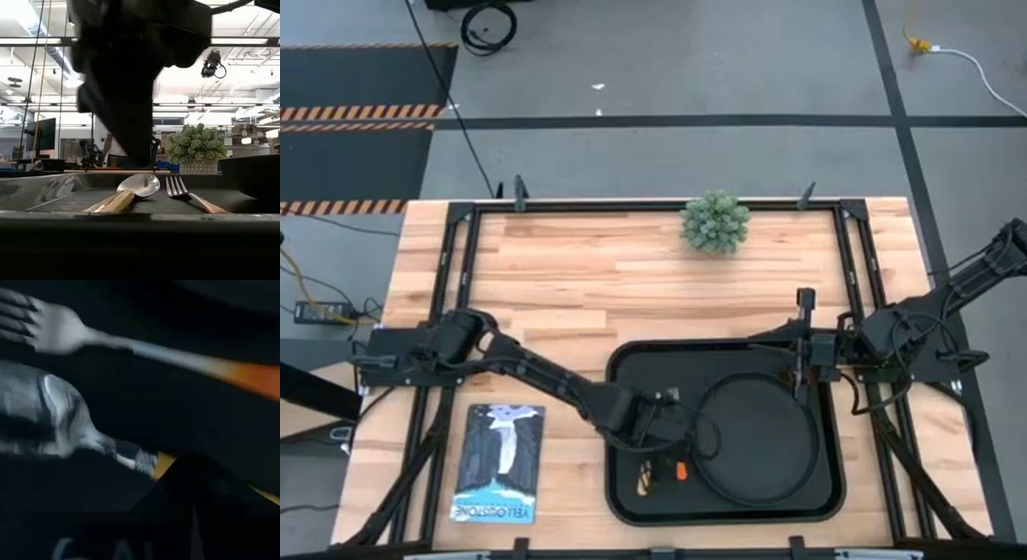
Horizontal and vertical move so the jaws point at the spoon near (x=8, y=408)? (Unit: millimetres) Return JSON. Count left and down as positive.
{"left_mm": 89, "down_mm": -21}
How far off is the fork near (x=155, y=354) from the hand's fingertips? (Unit: millimetres) Return JSON.
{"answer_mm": 62}
